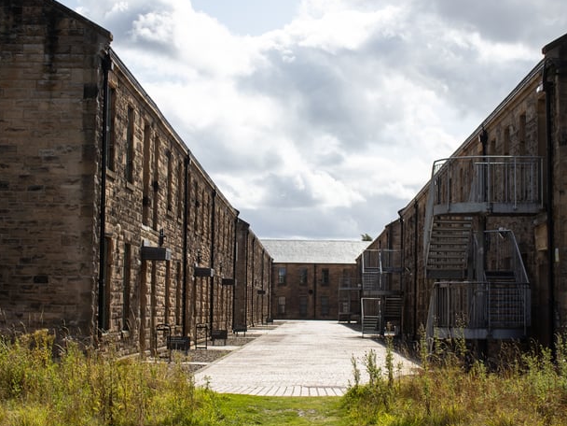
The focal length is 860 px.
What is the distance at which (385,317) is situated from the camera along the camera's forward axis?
40.9 meters

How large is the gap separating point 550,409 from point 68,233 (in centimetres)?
988

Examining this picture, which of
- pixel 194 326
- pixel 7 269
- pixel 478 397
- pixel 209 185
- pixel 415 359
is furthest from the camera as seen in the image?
pixel 209 185

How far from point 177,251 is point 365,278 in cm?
1586

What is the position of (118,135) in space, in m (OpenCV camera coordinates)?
(-3.54, -1.66, 18.49)

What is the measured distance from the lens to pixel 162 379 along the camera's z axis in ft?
36.9

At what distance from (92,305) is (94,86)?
4.12 metres

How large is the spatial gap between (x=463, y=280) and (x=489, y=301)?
3.54 meters

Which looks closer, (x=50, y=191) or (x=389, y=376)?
(x=389, y=376)

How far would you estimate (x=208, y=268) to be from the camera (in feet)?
103

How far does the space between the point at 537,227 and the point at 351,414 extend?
8.29m

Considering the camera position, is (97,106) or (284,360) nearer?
(97,106)

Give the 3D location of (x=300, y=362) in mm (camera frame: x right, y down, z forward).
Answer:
(439, 3778, 21786)

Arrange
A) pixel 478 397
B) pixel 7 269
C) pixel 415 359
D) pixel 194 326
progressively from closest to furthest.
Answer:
pixel 478 397 → pixel 7 269 → pixel 415 359 → pixel 194 326

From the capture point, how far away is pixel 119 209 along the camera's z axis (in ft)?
59.9

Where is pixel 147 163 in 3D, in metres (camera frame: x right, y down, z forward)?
(-3.50, -1.29, 22.18)

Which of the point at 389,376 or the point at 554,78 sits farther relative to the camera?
the point at 554,78

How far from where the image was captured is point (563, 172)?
53.5ft

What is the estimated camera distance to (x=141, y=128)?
21.1 metres

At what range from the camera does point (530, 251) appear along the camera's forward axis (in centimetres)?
1856

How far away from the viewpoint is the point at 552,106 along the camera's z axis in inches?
662

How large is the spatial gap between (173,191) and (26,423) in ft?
58.3

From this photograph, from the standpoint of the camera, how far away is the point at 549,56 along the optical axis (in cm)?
1667
